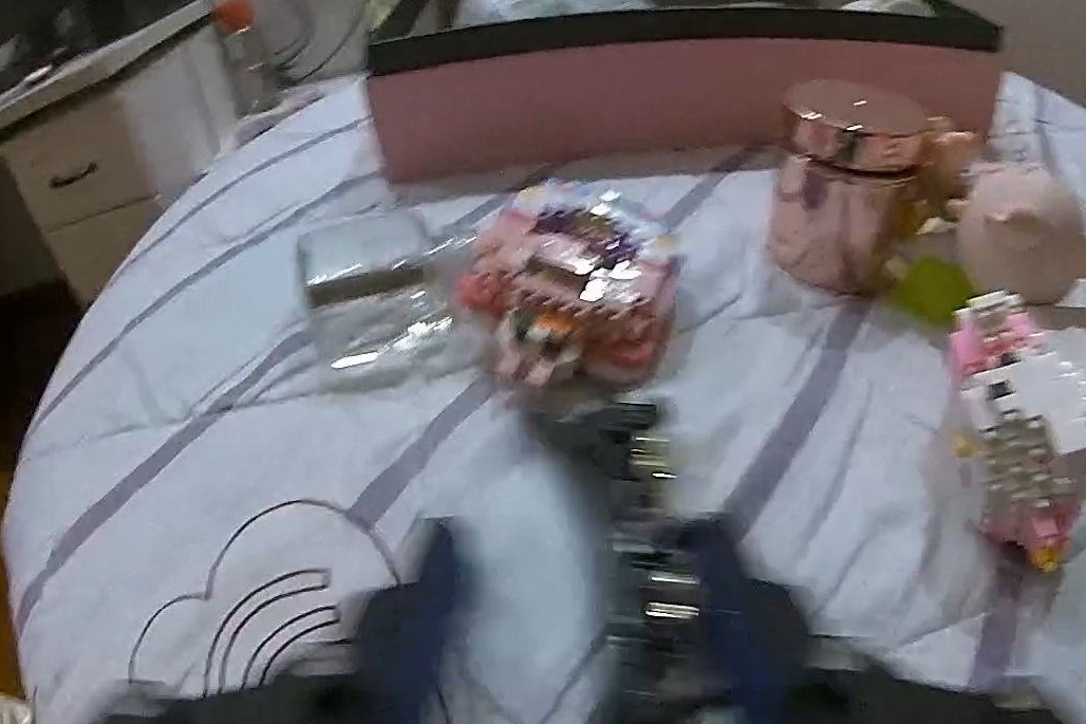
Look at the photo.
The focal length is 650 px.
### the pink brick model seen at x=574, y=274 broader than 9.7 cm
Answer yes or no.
No

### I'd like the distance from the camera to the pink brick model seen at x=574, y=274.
~15.3 cm

